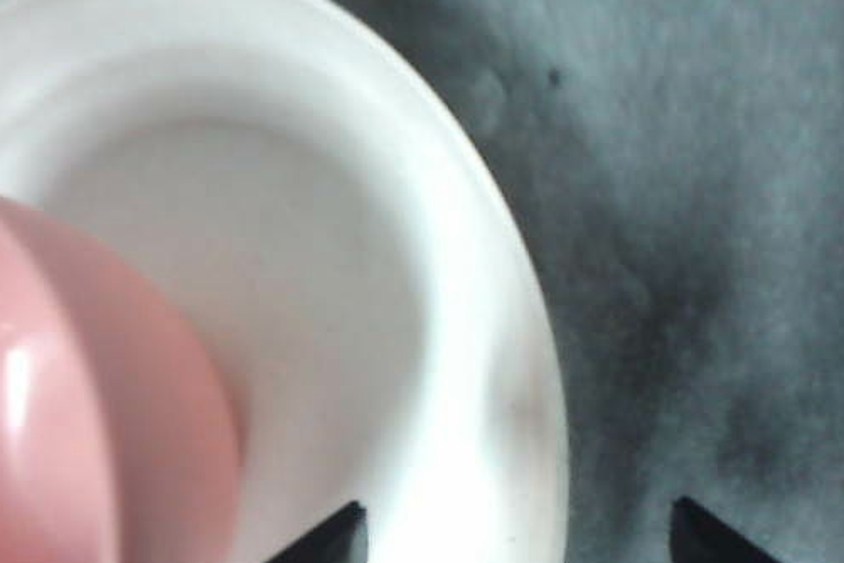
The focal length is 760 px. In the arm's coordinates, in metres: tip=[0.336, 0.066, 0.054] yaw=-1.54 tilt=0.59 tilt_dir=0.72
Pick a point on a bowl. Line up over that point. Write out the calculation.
Bowl: at (64, 499)
Spot straight below the gripper: (545, 516)
Gap right in the image ≈ -0.124 m
Gap up in the image ≈ -0.005 m (as if seen from straight overhead; perspective puts the point's pixel above the landing spot)
Image right, in the arm's axes = (cos(yaw), sin(yaw)) = (cos(-1.54), sin(-1.54)) = (0.031, -1.000)
Image up, in the arm's axes = (-sin(yaw), cos(yaw)) = (1.000, 0.031)
Move = gap right × image right + gap up × image up = -0.124 × (0.031, -1.000) + (-0.005) × (1.000, 0.031) = (-0.009, 0.124) m
Target = tip + move = (0.336, 0.066) + (-0.009, 0.124) = (0.327, 0.190) m
Length of the move = √((-0.009)² + 0.124²) = 0.124 m
Lined up before the move (within 0.02 m)? 0.124 ≥ 0.02, so no
